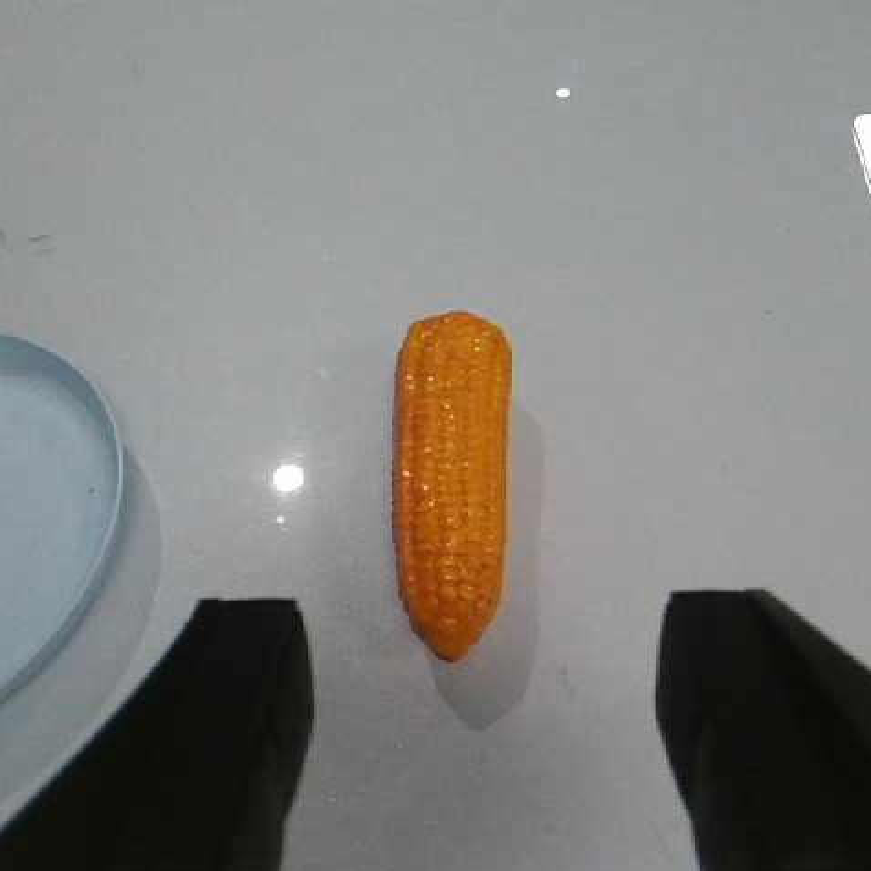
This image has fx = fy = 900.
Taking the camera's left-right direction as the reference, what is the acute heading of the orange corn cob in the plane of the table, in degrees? 87
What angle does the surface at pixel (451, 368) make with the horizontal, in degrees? 2
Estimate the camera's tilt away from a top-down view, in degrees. 32
